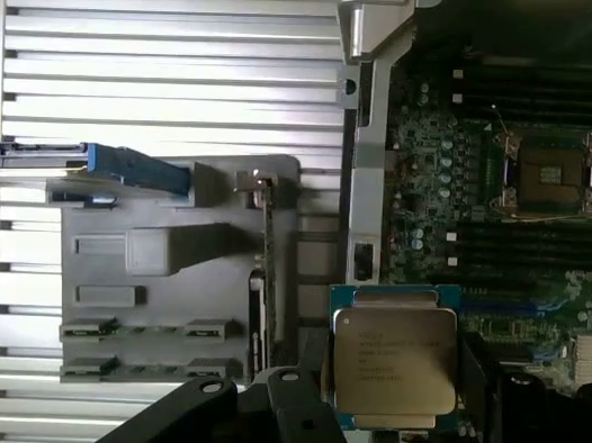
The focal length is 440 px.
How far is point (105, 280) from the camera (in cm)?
39.9
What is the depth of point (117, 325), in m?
0.402
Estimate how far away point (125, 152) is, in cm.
27.1
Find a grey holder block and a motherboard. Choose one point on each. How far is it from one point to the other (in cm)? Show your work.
Grey holder block: at (146, 351), depth ≈ 40.2 cm
Motherboard: at (554, 191), depth ≈ 38.1 cm
Offset across the image ≈ 39.1 cm
Depth offset = 40.2 - 38.1 = 2.1 cm
Total distance = √(offset across the image² + depth offset²) = √(39.1² + 2.1²) = 39.2 cm
